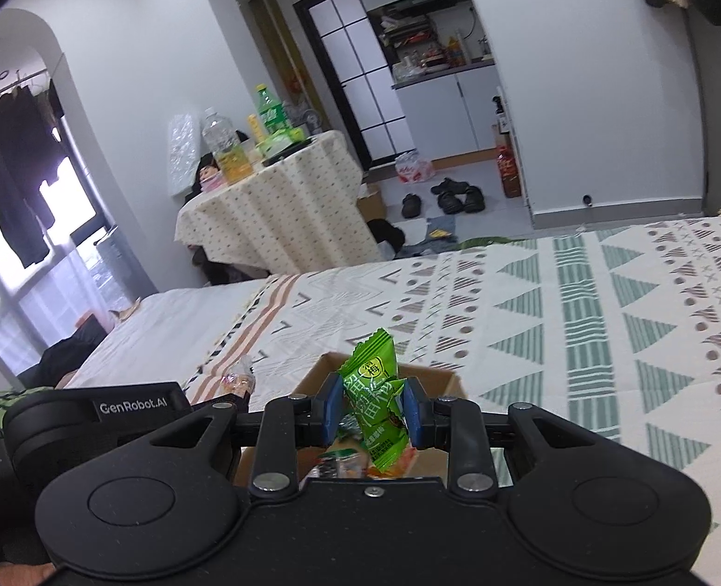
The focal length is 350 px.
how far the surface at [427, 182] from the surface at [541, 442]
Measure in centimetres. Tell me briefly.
Roughly 242.6 centimetres in a straight line.

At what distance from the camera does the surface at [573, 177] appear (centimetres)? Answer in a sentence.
The surface at [573, 177] sits about 121.0 centimetres away.

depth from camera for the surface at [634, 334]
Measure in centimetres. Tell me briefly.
Roughly 30.3 centimetres from the viewpoint.

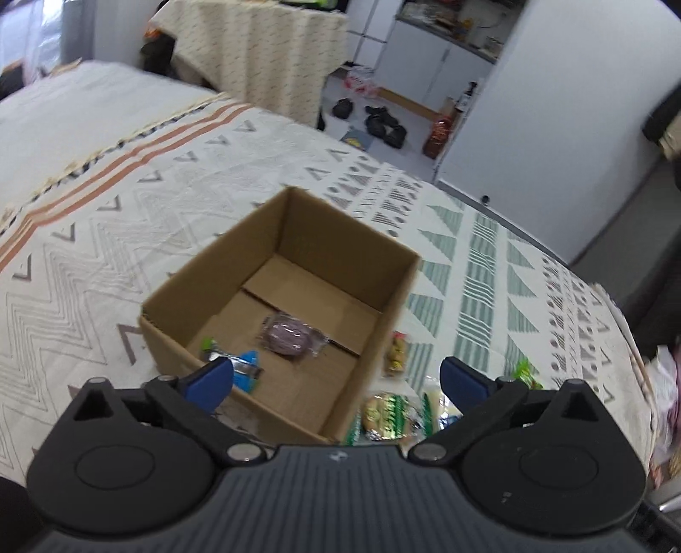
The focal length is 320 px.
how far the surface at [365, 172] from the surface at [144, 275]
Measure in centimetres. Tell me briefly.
Roughly 42.1 centimetres in a straight line.

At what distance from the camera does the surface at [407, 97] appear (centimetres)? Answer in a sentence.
The surface at [407, 97] sits about 223.4 centimetres away.

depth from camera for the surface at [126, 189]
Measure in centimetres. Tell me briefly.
Roughly 36.7 centimetres from the viewpoint.

